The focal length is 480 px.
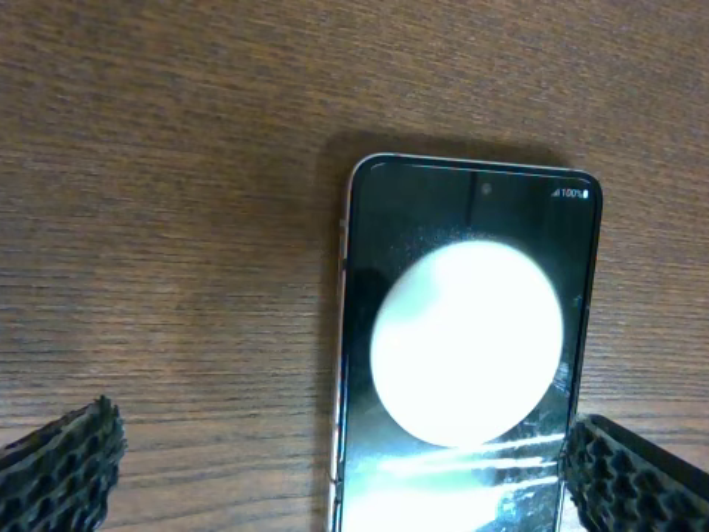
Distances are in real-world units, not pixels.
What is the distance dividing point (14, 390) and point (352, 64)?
0.110 meters

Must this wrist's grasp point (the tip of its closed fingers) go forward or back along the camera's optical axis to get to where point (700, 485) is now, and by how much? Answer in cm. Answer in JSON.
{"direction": "back", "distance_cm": 3.0}

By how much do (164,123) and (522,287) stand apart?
9.8cm

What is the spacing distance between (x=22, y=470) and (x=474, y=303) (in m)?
0.100

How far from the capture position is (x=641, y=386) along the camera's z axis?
15.5 cm

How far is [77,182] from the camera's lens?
10.6 cm

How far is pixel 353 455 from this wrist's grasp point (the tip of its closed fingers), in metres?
0.033

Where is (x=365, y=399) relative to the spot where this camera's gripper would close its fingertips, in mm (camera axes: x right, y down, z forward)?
(4, 0, 28)

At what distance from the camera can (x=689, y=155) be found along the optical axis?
149 millimetres

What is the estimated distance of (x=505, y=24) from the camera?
0.128 m

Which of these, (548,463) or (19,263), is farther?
(548,463)

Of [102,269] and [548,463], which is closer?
[102,269]

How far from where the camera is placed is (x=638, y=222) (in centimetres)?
14.7

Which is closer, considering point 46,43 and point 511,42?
point 46,43

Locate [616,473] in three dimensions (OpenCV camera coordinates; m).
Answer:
(0.045, 0.036, 0.082)

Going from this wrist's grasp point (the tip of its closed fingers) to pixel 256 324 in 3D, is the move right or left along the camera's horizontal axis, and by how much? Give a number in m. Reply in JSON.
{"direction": "left", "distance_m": 0.023}

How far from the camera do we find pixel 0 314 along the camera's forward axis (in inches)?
4.15

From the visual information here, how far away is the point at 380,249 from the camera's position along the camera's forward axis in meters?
0.119

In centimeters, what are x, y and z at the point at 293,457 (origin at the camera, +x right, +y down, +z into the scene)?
(-1.6, 5.1, 12.7)

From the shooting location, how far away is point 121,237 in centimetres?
11.0

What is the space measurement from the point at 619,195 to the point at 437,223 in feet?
0.210

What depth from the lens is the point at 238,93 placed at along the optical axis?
0.112 m

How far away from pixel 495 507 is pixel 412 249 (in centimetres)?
8.1

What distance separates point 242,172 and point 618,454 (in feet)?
0.316

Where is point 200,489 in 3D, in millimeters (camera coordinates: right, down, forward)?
(-39, 57, 122)
